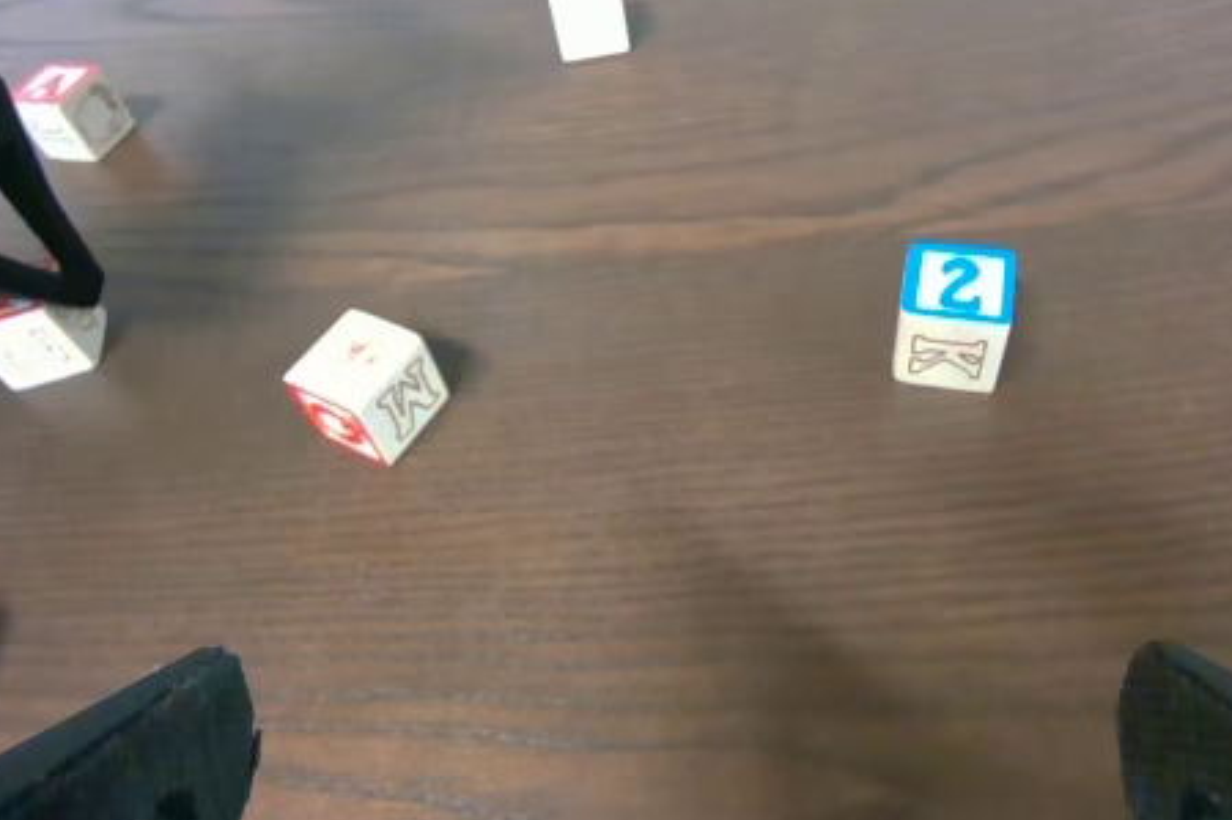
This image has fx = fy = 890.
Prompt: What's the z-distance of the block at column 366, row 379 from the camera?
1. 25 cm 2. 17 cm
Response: 1

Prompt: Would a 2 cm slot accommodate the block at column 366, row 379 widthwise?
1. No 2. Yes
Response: 1

